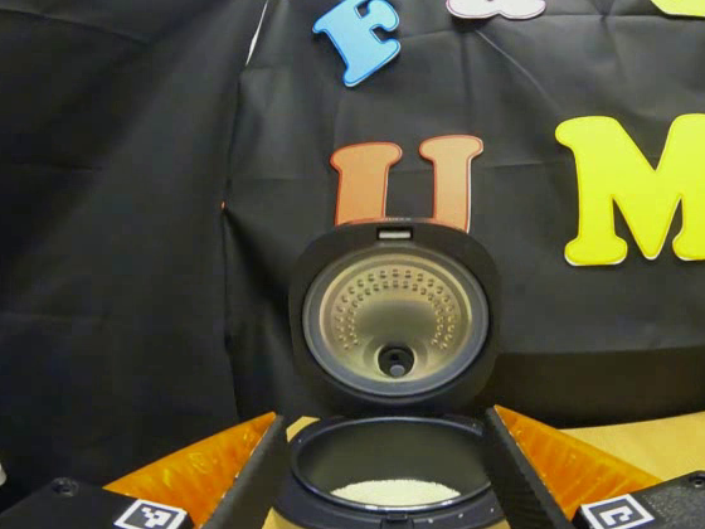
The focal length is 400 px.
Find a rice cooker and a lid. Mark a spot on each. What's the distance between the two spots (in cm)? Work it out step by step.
Rice cooker: at (390, 523), depth ≈ 21.9 cm
Lid: at (397, 280), depth ≈ 38.1 cm
Gap across the image ≈ 18.6 cm
Depth gap = 38.1 − 21.9 = 16.2 cm
Straight-line distance = √(gap across the image² + depth gap²) = √(18.6² + 16.2²) = 24.7 cm
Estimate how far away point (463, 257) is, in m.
0.36
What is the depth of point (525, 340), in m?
0.63
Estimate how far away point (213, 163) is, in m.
0.83
